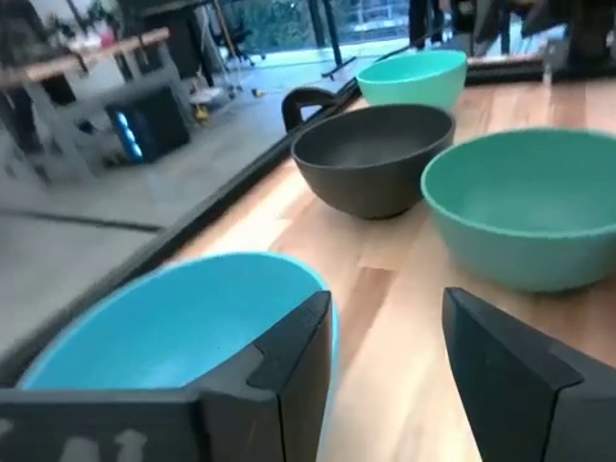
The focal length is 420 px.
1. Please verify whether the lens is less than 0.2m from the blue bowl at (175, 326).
No.
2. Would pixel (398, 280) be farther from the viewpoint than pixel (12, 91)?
No.
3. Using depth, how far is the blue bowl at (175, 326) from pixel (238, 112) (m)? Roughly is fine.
About 4.1m.
